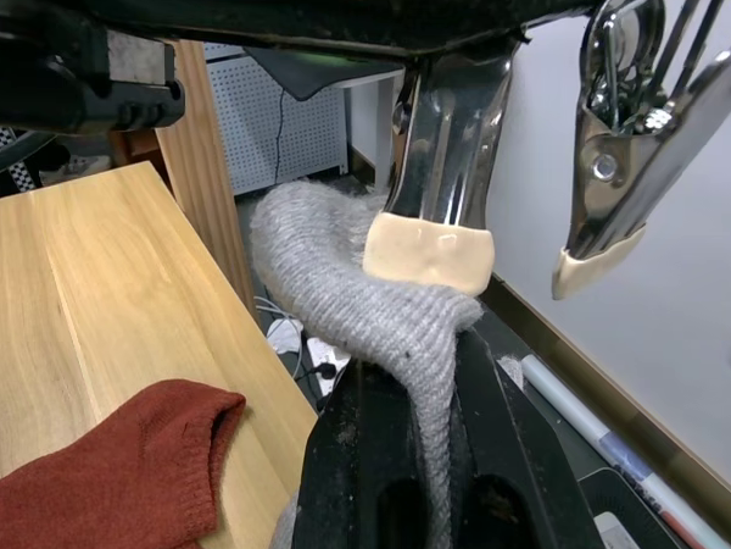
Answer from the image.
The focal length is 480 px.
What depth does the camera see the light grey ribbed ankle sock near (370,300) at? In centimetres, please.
7.1 cm.
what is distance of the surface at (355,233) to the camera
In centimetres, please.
The surface at (355,233) sits about 8.4 cm away.
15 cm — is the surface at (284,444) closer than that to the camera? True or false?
False
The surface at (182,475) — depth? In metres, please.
Depth: 0.218 m.
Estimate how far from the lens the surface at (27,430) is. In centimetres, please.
Its depth is about 24.4 cm.
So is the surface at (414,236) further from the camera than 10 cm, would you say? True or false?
False
